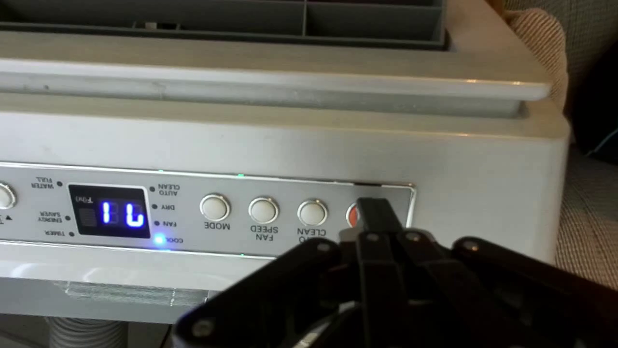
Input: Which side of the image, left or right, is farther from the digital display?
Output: Right
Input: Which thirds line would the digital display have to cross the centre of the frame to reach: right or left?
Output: Right
